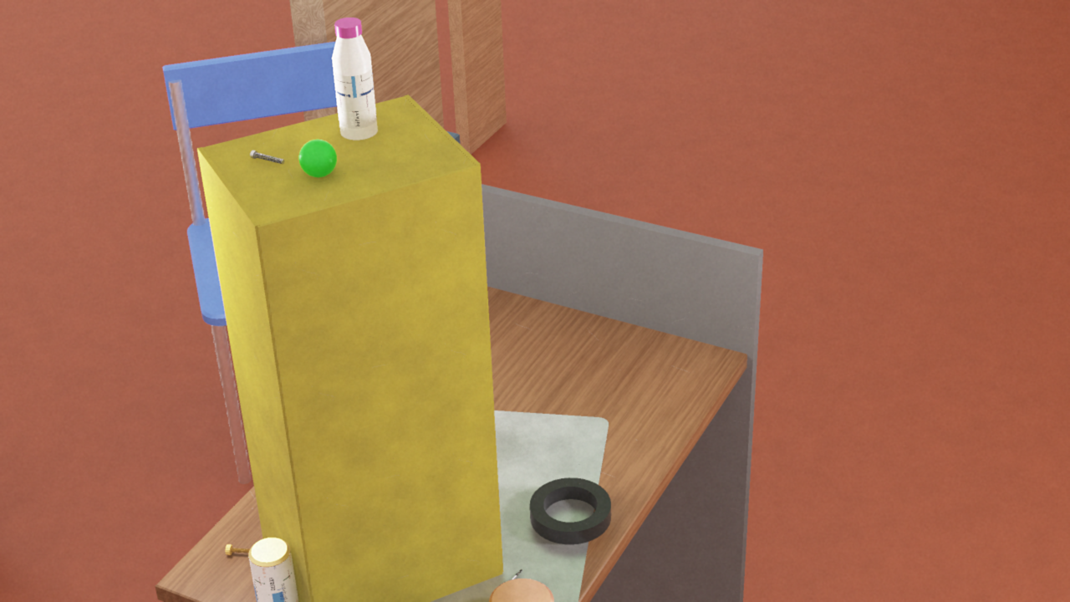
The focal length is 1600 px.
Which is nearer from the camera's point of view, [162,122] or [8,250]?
[8,250]

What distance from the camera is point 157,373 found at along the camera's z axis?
3.962 metres

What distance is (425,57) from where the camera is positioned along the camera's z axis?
13.717ft

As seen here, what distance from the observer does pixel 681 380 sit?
253.0 cm

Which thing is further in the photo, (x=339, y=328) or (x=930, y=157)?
(x=930, y=157)

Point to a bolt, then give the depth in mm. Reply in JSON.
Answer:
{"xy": [266, 157], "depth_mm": 1845}

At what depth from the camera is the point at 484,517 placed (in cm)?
210.7

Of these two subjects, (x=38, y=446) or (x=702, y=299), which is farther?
(x=38, y=446)

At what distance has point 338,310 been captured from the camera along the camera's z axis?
1831 mm

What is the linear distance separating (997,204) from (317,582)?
9.885 ft

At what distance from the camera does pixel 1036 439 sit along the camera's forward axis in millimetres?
3644

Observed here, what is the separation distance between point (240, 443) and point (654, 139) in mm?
1881

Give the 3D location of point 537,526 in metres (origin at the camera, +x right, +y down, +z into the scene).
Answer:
(0.004, 0.315, 2.234)

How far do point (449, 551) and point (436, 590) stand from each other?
0.064 meters

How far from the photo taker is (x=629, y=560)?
9.726 ft

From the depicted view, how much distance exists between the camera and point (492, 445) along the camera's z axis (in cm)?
205.0

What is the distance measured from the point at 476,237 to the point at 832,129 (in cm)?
322.6

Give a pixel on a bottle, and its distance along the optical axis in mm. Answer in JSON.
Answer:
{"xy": [354, 81], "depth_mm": 1844}

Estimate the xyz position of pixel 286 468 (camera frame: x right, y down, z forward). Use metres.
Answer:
(-0.302, 0.204, 1.944)
